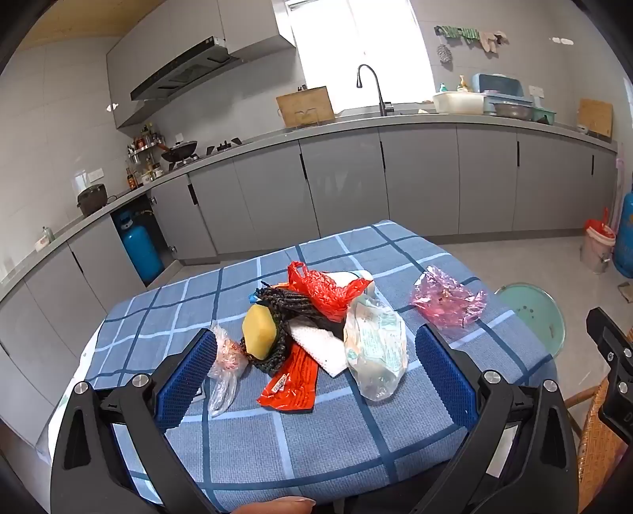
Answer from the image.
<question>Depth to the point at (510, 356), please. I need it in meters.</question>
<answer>0.232 m</answer>
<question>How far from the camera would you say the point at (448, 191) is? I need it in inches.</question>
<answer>45.7 in</answer>
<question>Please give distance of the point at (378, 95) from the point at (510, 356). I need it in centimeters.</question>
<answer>164.9 cm</answer>
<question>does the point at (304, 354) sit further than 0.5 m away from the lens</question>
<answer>nope</answer>
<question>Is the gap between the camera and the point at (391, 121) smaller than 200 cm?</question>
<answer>yep</answer>
